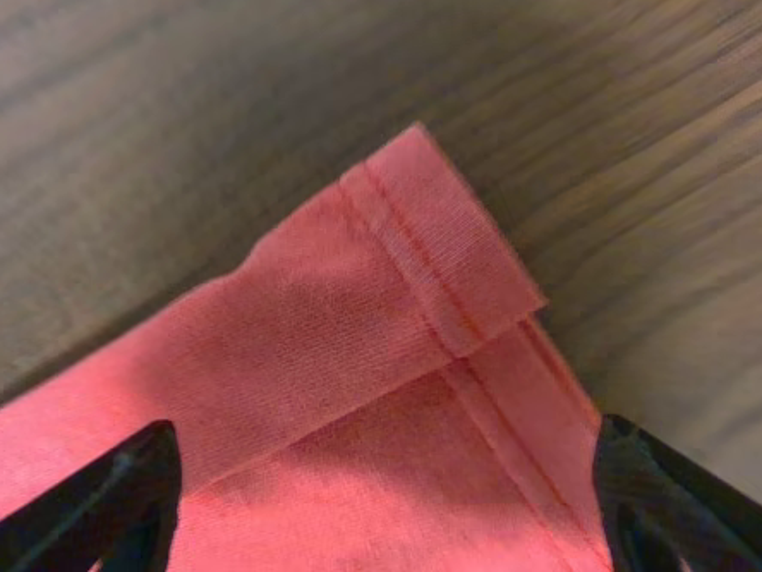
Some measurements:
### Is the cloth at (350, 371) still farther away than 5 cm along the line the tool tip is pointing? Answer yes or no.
No

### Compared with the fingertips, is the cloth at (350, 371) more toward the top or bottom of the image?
Top

